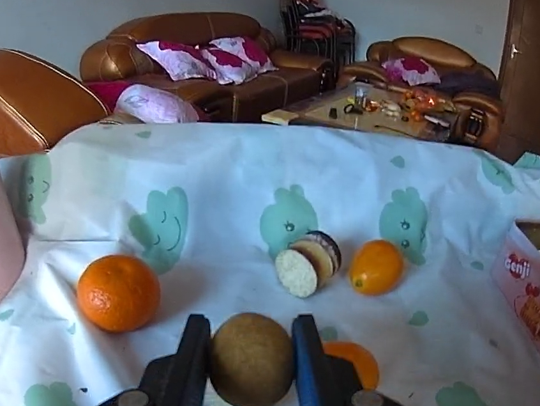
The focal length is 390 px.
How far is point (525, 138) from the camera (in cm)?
353.0
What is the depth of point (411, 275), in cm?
26.1
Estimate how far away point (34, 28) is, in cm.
185.5
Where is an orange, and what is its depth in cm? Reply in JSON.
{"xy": [117, 288], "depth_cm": 19.5}
